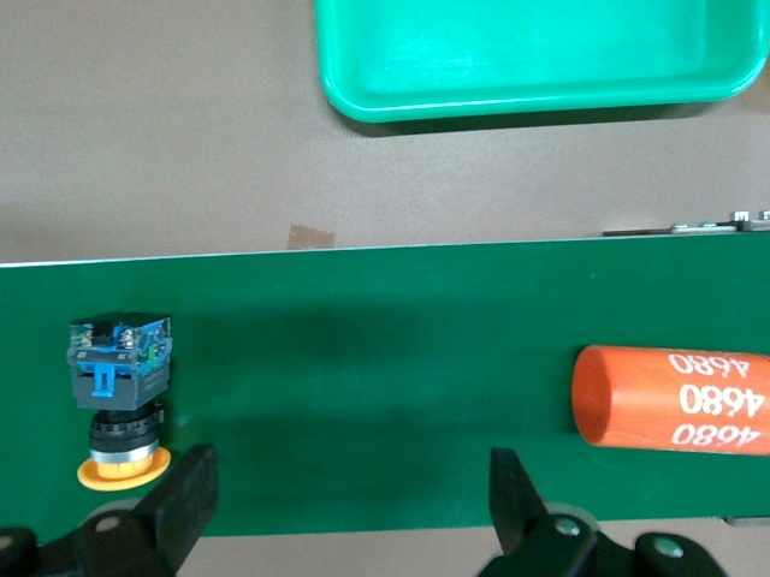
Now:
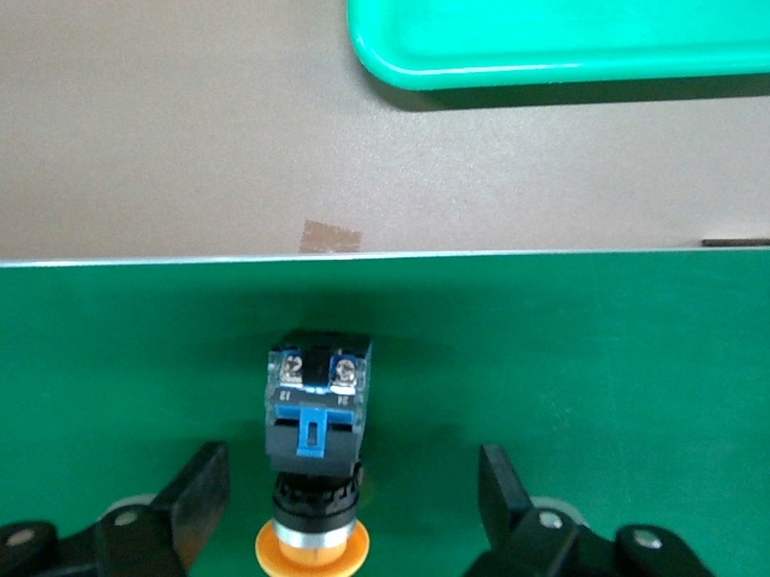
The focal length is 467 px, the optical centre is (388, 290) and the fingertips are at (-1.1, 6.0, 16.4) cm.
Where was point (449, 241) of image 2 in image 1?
[404, 238]
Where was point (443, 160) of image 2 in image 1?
[398, 174]
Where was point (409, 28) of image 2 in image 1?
[368, 72]
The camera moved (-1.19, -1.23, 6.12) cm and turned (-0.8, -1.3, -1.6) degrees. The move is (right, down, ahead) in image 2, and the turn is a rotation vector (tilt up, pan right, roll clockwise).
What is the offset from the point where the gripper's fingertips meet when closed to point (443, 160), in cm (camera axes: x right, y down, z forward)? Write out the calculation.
Match in image 1: (398, 174)
Lens distortion: small
Corrected for the turn = (398, 174) rotated by (0.8, 1.3, 1.6) degrees = (412, 167)
Disparity in x = 412 − 443 = -31 px
Pixels from centre = 412 − 388 = 24 px
Depth = (focal length × move right − pixels from centre × move ahead) ÷ disparity = (467 × (-1.19) − 24 × 6.12) ÷ (-31) = (-555.73 − 146.88) ÷ (-31) = -702.61 ÷ (-31) = 22.7 cm
Right of the camera = (x − centre x) × depth ÷ focal length = (443 − 388) × 22.7 ÷ 467 = 2.7 cm
Down from the camera = (y − centre y) × depth ÷ focal length = (160 − 290) × 22.7 ÷ 467 = -6.3 cm
From the fingertips = (right, down, depth) − fingertips = (2.7, -6.3, 22.7) − (-1.1, 6.0, 16.4) = (3.8, -12.3, 6.3) cm
Between the fingers? no
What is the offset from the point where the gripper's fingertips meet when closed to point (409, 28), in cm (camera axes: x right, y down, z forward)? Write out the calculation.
Match in image 1: (368, 72)
Lens distortion: small
Corrected for the turn = (368, 72) rotated by (0.8, 1.3, 1.6) degrees = (385, 64)
Disparity in y = 64 − 28 = 36 px
Pixels from centre = 64 − 290 = -226 px
Depth = (focal length × move down − pixels from centre × move ahead) ÷ disparity = (467 × (-1.23) − (-226) × 6.12) ÷ 36 = (-574.41 − (-1383.12)) ÷ 36 = 808.71 ÷ 36 = 22.5 cm
Right of the camera = (x − centre x) × depth ÷ focal length = (409 − 388) × 22.5 ÷ 467 = 1.0 cm
Down from the camera = (y − centre y) × depth ÷ focal length = (28 − 290) × 22.5 ÷ 467 = -12.6 cm
From the fingertips = (right, down, depth) − fingertips = (1.0, -12.6, 22.5) − (-1.1, 6.0, 16.4) = (2.1, -18.6, 6.1) cm
Between the fingers? no
